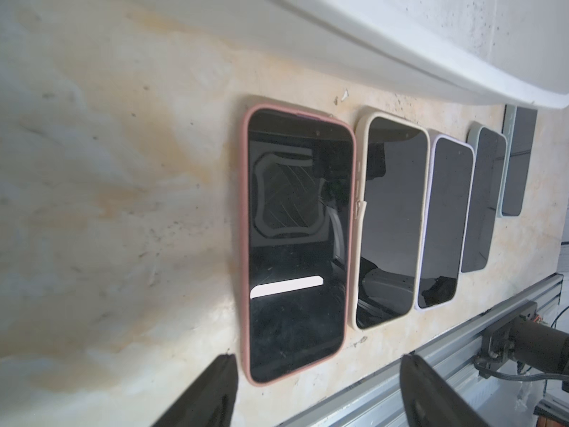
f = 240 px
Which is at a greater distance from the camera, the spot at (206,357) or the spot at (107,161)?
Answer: My answer is the spot at (206,357).
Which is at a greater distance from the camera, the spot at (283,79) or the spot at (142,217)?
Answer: My answer is the spot at (283,79).
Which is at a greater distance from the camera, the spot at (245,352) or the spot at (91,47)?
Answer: My answer is the spot at (245,352).
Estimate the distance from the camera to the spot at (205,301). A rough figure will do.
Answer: 13 cm.
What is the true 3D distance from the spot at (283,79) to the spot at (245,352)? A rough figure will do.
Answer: Straight line: 14 cm.
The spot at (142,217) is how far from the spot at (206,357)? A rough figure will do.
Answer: Roughly 8 cm in a straight line.
